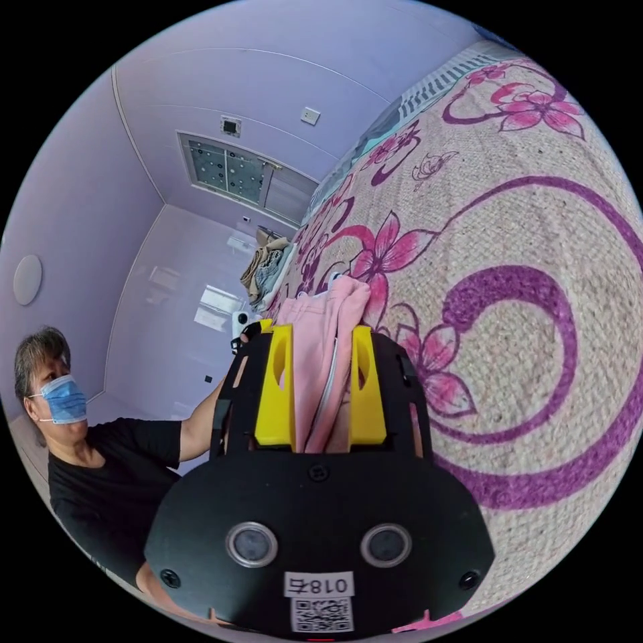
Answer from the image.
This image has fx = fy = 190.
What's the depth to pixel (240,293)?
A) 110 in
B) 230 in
A) 110 in
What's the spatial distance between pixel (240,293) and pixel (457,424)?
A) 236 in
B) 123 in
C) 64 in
B) 123 in
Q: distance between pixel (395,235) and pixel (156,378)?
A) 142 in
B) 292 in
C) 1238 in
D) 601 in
A) 142 in
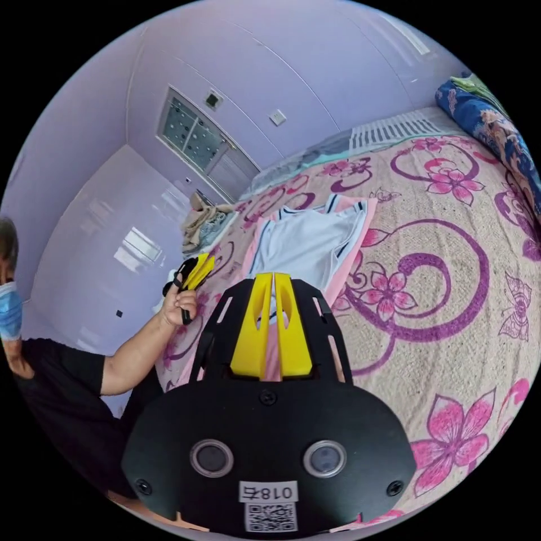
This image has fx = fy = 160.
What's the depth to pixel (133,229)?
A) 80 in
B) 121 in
A) 80 in
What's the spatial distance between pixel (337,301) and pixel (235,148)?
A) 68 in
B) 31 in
A) 68 in
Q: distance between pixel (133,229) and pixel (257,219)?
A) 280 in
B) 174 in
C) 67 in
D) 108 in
D) 108 in
